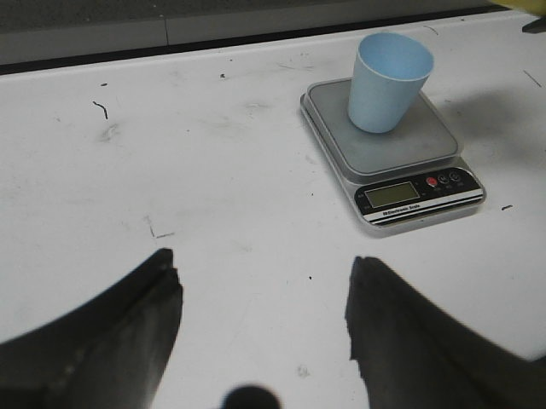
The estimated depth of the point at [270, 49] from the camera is 600 millimetres.
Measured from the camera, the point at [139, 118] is 492 millimetres away.
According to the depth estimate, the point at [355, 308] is 113 millimetres from the camera.
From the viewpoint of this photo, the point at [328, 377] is 336 millimetres away.
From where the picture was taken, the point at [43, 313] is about 347 millimetres away.
